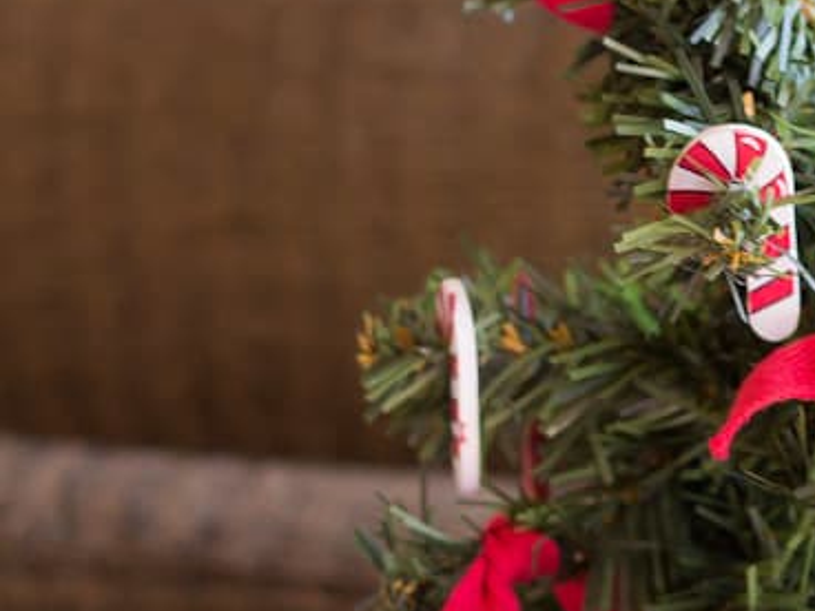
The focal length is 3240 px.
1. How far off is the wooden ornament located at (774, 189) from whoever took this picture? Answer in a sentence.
The camera sees the wooden ornament located at (774, 189) at a depth of 526 millimetres.
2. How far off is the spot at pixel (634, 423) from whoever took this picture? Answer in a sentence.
The camera sees the spot at pixel (634, 423) at a depth of 566 millimetres.
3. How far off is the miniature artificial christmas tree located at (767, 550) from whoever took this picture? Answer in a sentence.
The camera sees the miniature artificial christmas tree located at (767, 550) at a depth of 568 millimetres.
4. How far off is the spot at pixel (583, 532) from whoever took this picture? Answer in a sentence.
The camera sees the spot at pixel (583, 532) at a depth of 582 millimetres.
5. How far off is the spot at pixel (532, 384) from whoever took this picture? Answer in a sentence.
The camera sees the spot at pixel (532, 384) at a depth of 575 millimetres.
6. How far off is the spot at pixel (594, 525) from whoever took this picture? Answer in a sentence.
The camera sees the spot at pixel (594, 525) at a depth of 578 millimetres.
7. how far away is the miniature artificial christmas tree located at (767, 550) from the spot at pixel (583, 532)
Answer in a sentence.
Taking depth into account, the spot at pixel (583, 532) and the miniature artificial christmas tree located at (767, 550) are 36 millimetres apart.
